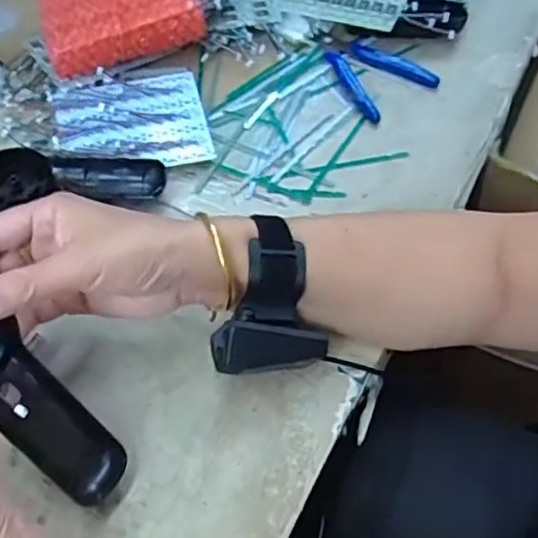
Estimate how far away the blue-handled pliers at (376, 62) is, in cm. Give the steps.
Edges: (325, 40), (377, 124)
True size across the view ≈ 9.0 cm
Size in pixels = √((377 − 325)² + (124 − 40)²) = 99 px
Focal length ≈ 590 px
Depth = focal length × true size ÷ size in pixels = 590 × 9.0 ÷ 99 = 53.6 cm
